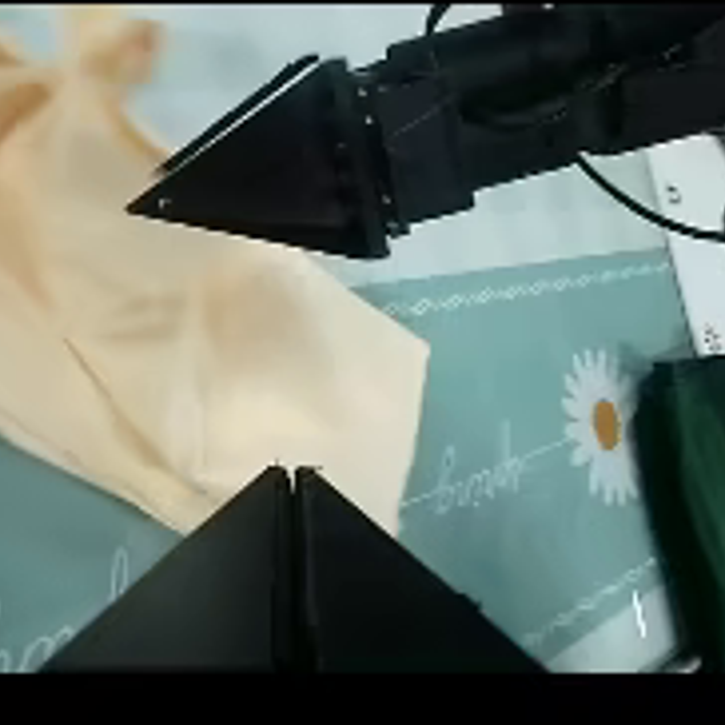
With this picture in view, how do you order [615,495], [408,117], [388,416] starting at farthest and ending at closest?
[615,495]
[388,416]
[408,117]

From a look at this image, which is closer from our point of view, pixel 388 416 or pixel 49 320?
pixel 49 320

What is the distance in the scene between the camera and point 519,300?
2.295ft

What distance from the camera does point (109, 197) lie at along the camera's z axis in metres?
0.465

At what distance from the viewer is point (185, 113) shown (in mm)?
510

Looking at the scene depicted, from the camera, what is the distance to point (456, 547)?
1.951 feet

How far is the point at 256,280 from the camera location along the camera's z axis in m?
0.523

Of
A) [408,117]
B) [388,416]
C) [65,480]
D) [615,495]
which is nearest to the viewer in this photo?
[408,117]

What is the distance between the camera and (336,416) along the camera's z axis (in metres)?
0.543

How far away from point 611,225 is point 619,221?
0.046ft

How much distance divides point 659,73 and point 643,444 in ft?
1.648

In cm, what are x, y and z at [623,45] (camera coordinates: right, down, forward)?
(8.7, -10.6, 32.4)

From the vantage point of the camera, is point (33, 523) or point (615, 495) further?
point (615, 495)

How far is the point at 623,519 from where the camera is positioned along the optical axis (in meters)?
0.740

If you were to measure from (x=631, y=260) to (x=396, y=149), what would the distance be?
55.1 cm

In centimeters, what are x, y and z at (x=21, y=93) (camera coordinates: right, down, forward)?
(-16.1, -12.7, 44.2)

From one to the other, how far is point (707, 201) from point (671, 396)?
27.7 cm

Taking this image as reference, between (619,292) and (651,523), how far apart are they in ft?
0.619

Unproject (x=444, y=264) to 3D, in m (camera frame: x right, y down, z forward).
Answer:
(0.054, -0.065, 0.645)

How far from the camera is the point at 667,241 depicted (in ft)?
2.903

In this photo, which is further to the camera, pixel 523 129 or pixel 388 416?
pixel 388 416

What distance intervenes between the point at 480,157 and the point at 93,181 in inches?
8.46

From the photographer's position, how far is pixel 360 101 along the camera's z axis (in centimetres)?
31.8
